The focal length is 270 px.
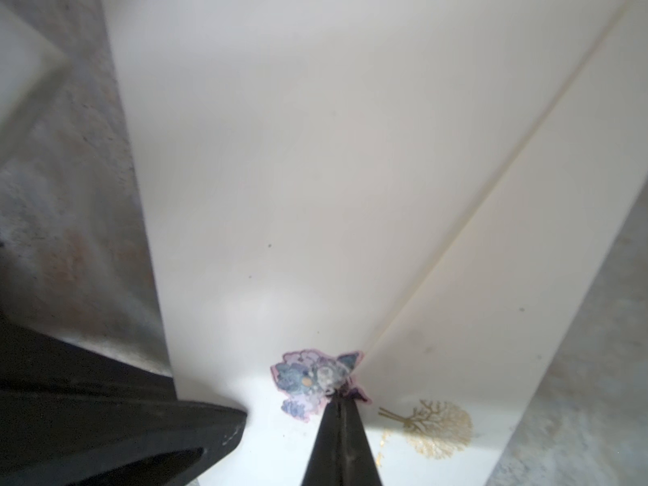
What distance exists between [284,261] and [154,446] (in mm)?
61

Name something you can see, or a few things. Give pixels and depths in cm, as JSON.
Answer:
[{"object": "blue-and-pink flower sticker", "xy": [313, 379], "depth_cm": 9.3}, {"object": "gold tree emblem", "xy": [438, 427], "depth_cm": 8.5}]

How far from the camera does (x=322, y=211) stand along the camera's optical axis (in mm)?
74

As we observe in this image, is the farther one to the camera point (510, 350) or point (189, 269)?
point (189, 269)

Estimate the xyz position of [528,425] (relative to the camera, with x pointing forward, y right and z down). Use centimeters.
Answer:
(7.6, 6.2, 5.1)

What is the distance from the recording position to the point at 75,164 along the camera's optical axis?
9.7 cm

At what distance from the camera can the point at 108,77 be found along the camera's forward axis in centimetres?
8.4

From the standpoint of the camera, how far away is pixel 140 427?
0.072m

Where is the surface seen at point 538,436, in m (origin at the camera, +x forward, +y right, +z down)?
(0.076, 0.065, 0.055)

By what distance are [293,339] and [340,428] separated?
2.9 centimetres

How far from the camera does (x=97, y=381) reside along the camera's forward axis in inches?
2.92

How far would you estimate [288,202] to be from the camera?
76 mm

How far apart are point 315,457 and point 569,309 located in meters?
0.071

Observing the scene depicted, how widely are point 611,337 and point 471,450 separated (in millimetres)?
52

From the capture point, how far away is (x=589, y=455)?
2.88 inches

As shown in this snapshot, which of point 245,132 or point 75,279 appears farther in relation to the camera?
point 75,279

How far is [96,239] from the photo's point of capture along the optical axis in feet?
0.345

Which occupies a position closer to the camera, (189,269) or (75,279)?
(189,269)
